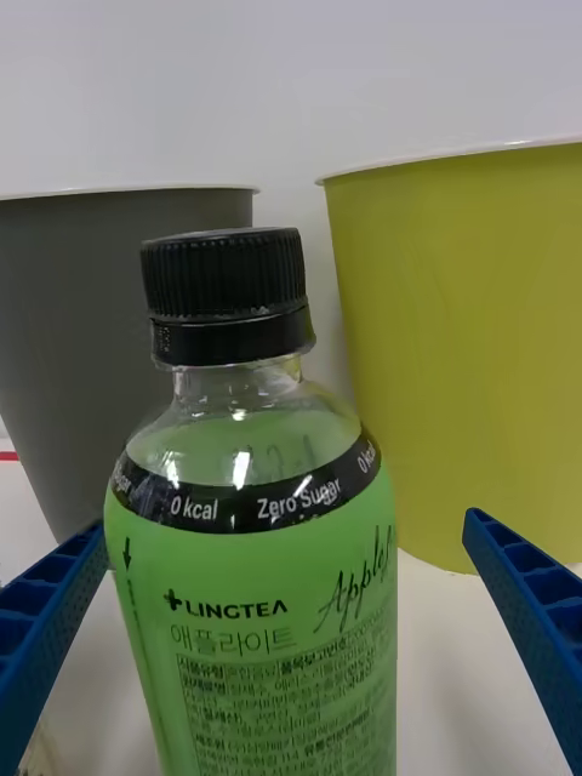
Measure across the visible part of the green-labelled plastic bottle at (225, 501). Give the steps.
Real size ≈ 5.5 cm
Edge pixels: (106, 501), (392, 501)
Apparent size = 392 − 106 = 286 px
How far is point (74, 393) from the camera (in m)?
0.249
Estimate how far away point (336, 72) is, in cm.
33.7
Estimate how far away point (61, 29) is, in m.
0.355
